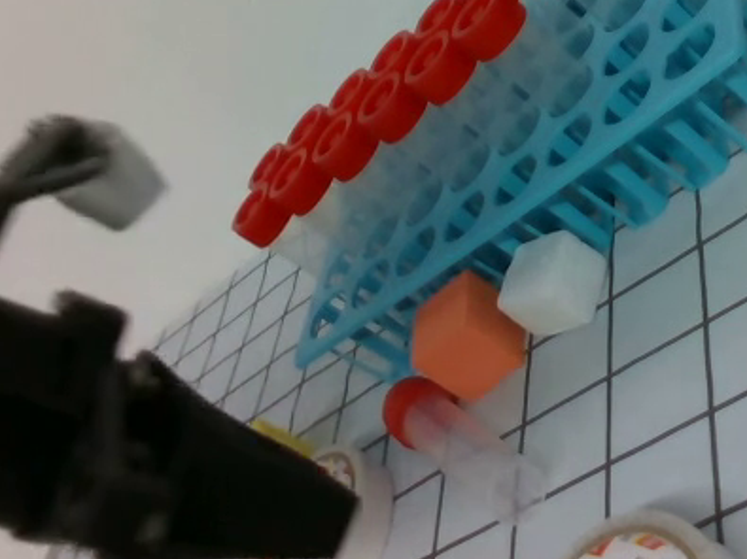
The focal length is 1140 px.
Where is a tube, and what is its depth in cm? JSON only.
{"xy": [462, 446], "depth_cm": 41.9}
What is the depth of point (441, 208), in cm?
48.5
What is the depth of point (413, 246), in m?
0.49
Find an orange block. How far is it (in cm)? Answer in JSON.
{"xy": [468, 337], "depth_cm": 44.1}
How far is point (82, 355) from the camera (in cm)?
31.2
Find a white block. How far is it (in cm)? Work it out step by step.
Position in the image: (560, 287)
Opposite edges: (529, 333), (577, 239)
Size in the image = √((577 − 529)² + (333 − 239)²) = 106 px
True size ≈ 4.2 cm
Distance from the camera = focal length × true size ÷ size in the image = 1140 × 4.2 ÷ 106 = 45.2 cm
